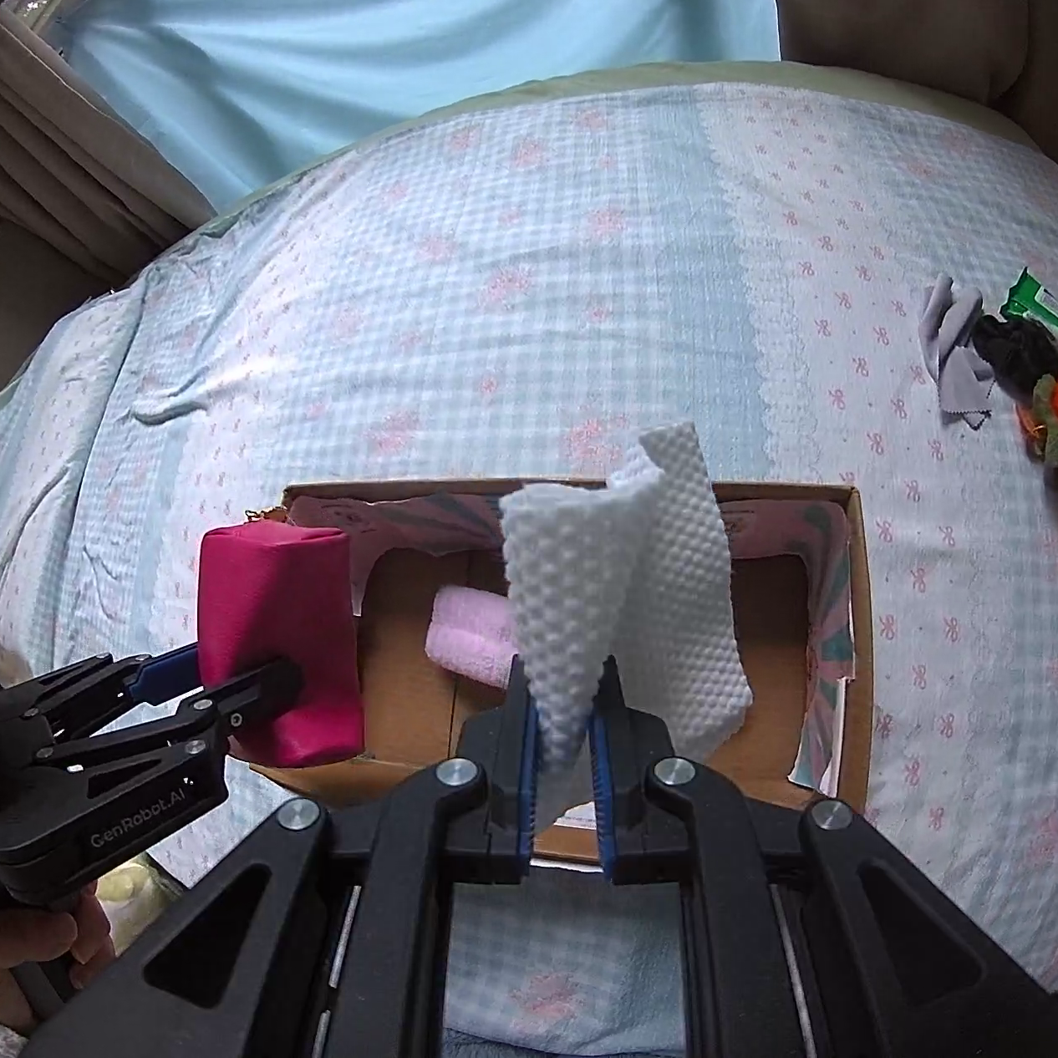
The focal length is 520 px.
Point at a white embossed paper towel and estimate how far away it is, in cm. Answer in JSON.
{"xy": [607, 606], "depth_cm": 10.1}
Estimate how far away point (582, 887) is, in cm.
27.0
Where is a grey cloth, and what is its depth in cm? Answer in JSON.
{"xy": [948, 348], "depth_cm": 27.6}
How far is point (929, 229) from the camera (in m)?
0.307
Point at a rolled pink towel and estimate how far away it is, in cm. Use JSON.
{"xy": [466, 631], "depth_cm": 28.5}
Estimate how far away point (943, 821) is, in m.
0.217
